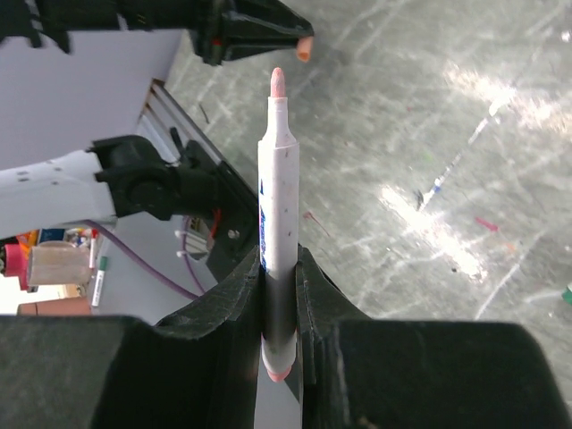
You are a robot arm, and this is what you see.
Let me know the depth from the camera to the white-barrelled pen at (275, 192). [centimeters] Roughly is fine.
11
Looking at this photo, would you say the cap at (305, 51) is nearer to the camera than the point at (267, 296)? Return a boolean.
False
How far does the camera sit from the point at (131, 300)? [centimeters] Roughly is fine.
66
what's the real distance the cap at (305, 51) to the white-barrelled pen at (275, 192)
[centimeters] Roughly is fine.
26
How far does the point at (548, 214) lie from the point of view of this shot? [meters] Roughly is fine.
0.23
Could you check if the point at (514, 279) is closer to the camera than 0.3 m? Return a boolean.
True
